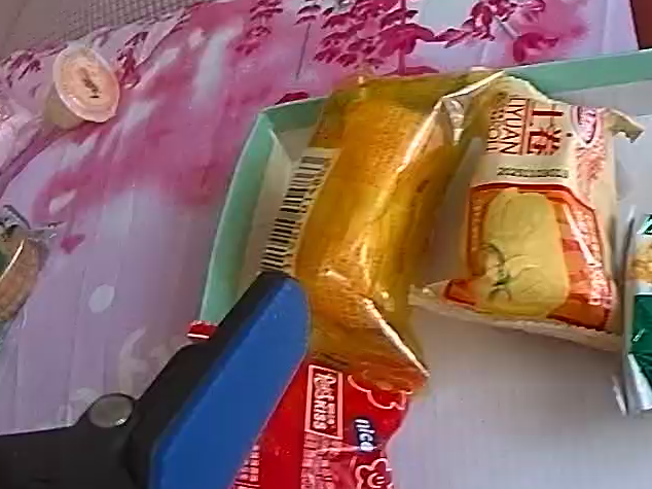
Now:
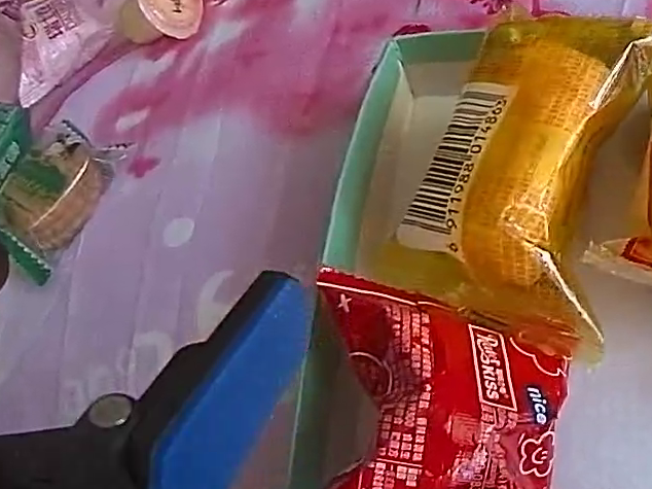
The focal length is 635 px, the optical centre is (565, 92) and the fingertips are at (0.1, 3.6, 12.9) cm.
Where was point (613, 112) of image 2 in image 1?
[436, 164]
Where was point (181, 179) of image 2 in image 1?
[102, 252]
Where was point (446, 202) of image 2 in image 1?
[283, 258]
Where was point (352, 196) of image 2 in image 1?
[225, 258]
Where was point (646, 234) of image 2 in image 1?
[463, 275]
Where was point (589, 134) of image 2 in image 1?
[411, 186]
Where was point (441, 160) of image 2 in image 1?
[281, 220]
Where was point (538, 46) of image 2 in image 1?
[361, 109]
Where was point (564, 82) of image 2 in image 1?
[379, 142]
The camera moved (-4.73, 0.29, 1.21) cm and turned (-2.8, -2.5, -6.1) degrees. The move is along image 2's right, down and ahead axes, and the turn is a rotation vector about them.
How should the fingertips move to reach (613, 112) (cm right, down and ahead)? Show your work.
Match in image 1: (436, 164)
Lens distortion: small
Without the rotation = (436, 164) rotated by (2.8, 2.5, 6.1) degrees = (460, 120)
Disparity in x = 460 - 613 = -153 px
Pixels from centre = 460 - 565 = -105 px
Depth = (focal length · move right - pixels from centre · move ahead) / disparity = (635 · (-4.73) - (-105) · 1.21) / (-153) = (-3003.55 - (-127.05)) / (-153) = -2876.5 / (-153) = 18.8 cm
Right of the camera = (x - centre x) · depth / focal length = (613 - 565) · 18.8 / 635 = 1.4 cm
Down from the camera = (y - centre y) · depth / focal length = (112 - 92) · 18.8 / 635 = 0.6 cm
Offset = (right, down, depth) - fingertips = (1.4, 0.6, 18.8) - (0.1, 3.6, 12.9) = (1.3, -3.0, 5.9) cm
Between the fingers? no
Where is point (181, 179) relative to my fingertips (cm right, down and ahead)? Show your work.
Match in image 1: (102, 252)
Lens distortion: too large to triangulate
Estimated depth ≈ 22.2 cm
Right of the camera ≈ -15.6 cm
Down from the camera ≈ 3.5 cm
Offset = (right, down, depth) - fingertips = (-15.6, 3.5, 22.2) - (0.1, 3.6, 12.9) = (-15.7, -0.1, 9.3) cm
Between the fingers? no
